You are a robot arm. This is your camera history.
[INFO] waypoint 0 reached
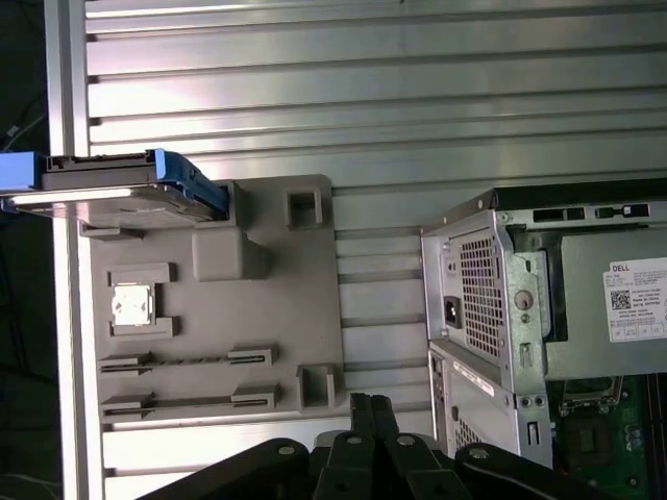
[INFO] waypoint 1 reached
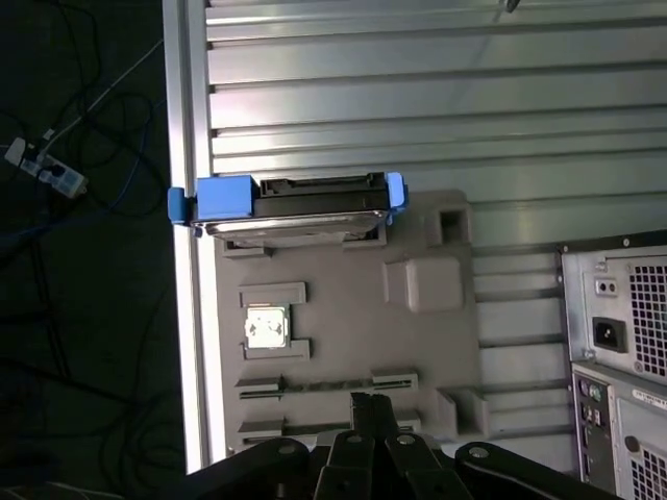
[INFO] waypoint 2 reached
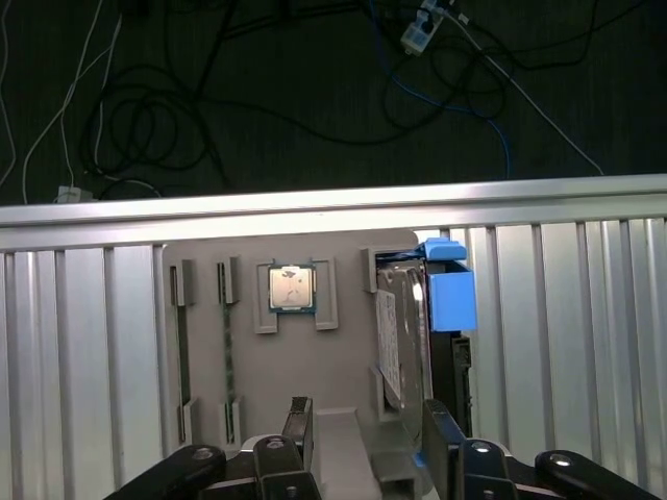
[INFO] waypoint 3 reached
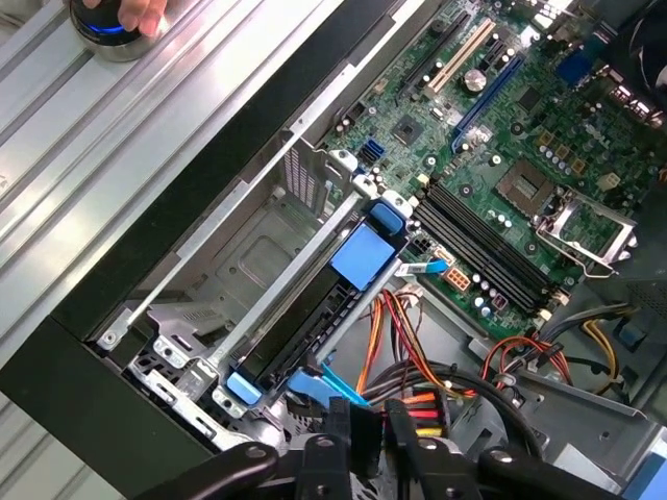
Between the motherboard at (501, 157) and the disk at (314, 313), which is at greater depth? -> motherboard
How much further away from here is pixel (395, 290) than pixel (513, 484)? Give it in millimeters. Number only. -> 258
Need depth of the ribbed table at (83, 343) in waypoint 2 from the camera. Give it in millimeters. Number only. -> 329
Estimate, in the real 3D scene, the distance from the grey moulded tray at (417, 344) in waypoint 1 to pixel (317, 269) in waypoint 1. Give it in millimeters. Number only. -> 105
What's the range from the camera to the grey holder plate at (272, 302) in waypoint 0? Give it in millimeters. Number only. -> 365
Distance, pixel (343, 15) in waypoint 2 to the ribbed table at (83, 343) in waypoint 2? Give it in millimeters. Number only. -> 1116
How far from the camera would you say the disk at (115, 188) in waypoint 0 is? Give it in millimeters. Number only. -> 221
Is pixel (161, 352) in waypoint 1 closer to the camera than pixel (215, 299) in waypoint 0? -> no
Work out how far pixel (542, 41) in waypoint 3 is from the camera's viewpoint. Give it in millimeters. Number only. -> 384
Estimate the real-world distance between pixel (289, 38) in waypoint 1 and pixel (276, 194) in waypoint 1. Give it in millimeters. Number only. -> 225
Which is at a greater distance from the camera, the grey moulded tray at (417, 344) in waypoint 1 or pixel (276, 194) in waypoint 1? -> grey moulded tray at (417, 344) in waypoint 1
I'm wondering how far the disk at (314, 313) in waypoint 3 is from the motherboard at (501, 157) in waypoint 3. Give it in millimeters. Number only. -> 259
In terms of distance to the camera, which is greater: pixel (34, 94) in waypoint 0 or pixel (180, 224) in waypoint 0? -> pixel (34, 94) in waypoint 0
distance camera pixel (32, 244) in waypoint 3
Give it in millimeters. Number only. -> 345
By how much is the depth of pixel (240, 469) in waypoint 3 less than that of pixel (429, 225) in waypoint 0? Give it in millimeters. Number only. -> 244
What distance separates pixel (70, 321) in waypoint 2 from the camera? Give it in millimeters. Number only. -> 329
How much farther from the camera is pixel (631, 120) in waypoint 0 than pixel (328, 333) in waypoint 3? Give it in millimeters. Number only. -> 172
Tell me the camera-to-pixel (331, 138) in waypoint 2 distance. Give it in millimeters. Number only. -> 1135
